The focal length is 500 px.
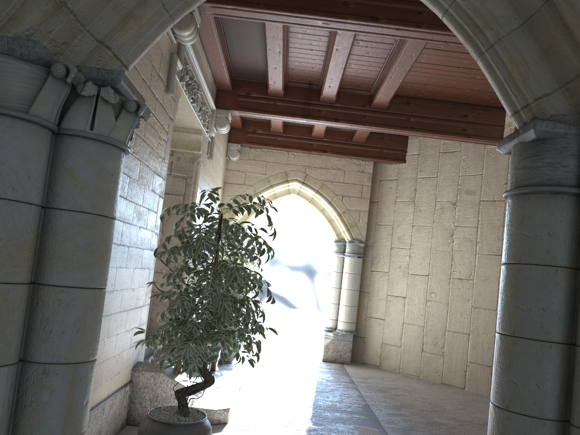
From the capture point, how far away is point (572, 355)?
5.04 ft

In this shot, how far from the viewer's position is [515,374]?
1.57 m

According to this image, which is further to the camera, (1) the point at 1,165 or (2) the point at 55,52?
(2) the point at 55,52

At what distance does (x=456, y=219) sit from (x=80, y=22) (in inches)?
226

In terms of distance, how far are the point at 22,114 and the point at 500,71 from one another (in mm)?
1472

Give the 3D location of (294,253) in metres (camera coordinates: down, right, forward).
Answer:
(0.23, 0.09, 9.07)

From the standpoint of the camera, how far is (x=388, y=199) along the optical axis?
7.31 metres

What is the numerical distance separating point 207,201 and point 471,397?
382 centimetres

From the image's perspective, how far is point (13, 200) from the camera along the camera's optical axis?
141 centimetres

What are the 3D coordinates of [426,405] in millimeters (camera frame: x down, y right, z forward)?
(1684, 1401, 5139)

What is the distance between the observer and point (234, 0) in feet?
11.2

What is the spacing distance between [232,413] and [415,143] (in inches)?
185

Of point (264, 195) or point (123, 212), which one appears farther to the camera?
point (264, 195)

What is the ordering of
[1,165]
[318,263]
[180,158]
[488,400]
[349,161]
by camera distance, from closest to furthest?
[1,165], [180,158], [488,400], [349,161], [318,263]

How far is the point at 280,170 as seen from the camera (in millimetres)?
7282

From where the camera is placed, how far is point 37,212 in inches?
58.3

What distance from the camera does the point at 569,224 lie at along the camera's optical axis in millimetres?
1549

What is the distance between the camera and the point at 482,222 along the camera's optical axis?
6301 mm

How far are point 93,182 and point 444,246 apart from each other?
5.71 metres

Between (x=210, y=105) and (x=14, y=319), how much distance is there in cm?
427

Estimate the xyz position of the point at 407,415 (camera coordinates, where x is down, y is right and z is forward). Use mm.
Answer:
(1614, 1087, 4639)

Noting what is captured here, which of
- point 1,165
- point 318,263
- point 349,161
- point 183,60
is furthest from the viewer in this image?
point 318,263
